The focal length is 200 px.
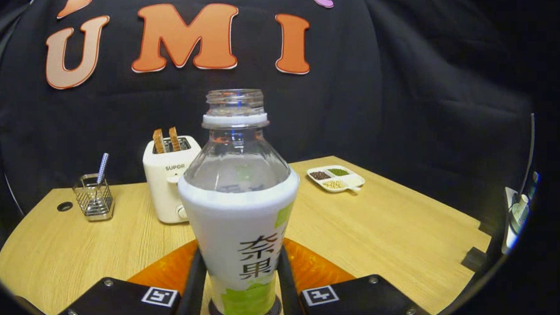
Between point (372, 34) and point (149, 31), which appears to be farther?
point (372, 34)

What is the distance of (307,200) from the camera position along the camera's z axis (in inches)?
19.18

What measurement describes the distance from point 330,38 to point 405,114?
1.921 ft

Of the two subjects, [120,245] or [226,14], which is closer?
[120,245]

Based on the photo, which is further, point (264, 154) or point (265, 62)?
point (265, 62)

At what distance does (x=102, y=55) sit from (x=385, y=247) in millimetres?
907

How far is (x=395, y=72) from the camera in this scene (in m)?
0.901

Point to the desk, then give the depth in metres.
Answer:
(386,234), 0.344 metres

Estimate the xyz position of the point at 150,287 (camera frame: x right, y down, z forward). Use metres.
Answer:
(-0.055, 0.071, 0.062)

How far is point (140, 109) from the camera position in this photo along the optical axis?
1.611 ft

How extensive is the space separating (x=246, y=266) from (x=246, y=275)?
1.3cm

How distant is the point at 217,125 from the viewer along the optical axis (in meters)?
0.087

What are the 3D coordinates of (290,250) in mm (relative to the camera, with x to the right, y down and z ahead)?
(9, 71, 124)

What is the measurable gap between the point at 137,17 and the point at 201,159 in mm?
701

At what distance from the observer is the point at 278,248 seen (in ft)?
0.352

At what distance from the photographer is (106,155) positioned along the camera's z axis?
0.339m

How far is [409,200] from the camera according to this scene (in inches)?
17.99

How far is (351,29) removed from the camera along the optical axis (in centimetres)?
78.7
